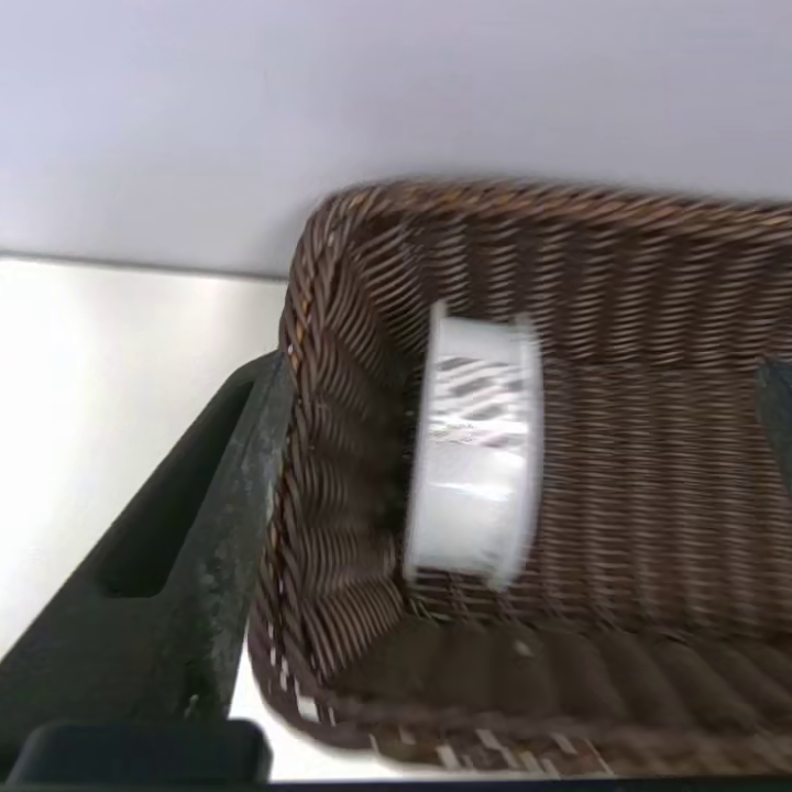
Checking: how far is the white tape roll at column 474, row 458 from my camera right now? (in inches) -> Roughly 9.3 inches.
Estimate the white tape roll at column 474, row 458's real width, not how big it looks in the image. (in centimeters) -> Roughly 4.3 centimeters.
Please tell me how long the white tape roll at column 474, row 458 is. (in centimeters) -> Roughly 9.3 centimeters.
